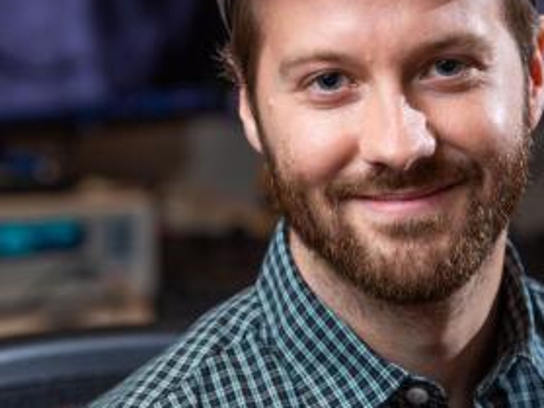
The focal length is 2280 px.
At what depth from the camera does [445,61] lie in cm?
125

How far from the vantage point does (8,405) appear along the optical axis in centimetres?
145

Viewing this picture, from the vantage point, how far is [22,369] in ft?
4.75

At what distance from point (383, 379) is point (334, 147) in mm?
135

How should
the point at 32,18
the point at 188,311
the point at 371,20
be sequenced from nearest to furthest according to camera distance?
1. the point at 371,20
2. the point at 188,311
3. the point at 32,18

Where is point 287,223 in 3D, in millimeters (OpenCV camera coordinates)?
(9, 11, 1317)

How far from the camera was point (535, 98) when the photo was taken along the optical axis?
1344 mm

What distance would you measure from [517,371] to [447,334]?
0.08 metres

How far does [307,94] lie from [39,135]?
1746mm

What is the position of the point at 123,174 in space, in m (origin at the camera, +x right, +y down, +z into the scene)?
(-0.20, -0.04, 3.04)

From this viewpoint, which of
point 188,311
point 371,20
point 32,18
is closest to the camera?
point 371,20

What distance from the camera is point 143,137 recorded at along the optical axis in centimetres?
306

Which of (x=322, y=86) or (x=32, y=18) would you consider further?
(x=32, y=18)

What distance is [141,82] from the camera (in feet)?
9.11

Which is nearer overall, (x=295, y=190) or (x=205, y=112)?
(x=295, y=190)

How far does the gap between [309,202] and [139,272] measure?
1.44 m

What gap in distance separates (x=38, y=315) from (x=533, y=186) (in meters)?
0.91

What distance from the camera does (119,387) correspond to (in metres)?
1.32

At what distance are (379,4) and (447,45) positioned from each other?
46 mm

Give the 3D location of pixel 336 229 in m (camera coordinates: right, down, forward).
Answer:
(0.04, 0.01, 1.27)

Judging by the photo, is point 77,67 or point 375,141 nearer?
point 375,141

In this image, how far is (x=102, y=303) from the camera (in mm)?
2645

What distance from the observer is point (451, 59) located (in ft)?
4.09
